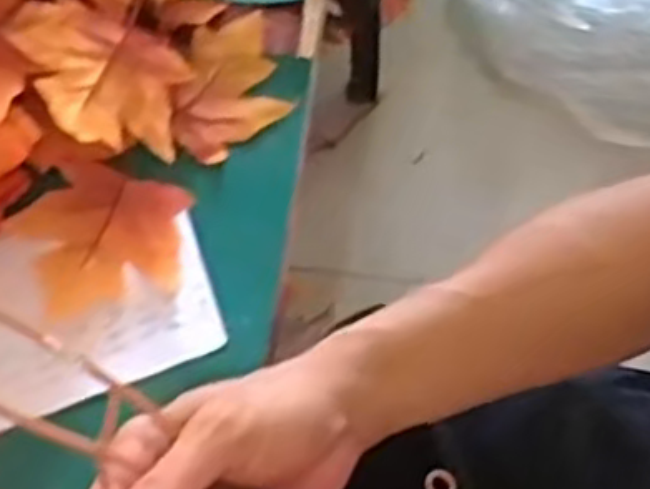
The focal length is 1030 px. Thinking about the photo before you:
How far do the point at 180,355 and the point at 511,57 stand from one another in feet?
3.11

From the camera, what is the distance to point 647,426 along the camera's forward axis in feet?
2.10

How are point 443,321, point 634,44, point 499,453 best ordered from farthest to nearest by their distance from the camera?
point 634,44 → point 499,453 → point 443,321

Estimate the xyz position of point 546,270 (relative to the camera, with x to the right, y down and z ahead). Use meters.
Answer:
(0.095, 0.011, 0.438)

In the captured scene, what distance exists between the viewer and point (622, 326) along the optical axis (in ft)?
1.52

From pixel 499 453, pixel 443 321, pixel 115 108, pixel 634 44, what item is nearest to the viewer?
pixel 443 321

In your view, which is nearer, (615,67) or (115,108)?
(115,108)

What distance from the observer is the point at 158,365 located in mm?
473

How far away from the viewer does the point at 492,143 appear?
4.325ft

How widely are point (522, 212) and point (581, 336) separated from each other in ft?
2.81

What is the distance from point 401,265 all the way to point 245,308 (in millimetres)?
806

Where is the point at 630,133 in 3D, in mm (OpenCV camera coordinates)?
(393, -142, 1289)

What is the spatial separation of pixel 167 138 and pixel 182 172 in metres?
0.02

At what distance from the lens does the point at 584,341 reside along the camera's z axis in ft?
1.51

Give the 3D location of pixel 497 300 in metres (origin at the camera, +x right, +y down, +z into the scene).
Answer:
(0.074, 0.024, 0.437)

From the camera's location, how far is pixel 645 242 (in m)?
0.45

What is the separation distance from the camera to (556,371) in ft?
1.54

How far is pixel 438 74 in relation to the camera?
131.2cm

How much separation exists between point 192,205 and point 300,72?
92 mm

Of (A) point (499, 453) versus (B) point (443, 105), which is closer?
(A) point (499, 453)

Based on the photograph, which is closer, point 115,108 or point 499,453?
point 115,108

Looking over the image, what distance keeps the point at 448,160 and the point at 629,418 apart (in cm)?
71.0

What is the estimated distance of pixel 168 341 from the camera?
0.48 meters
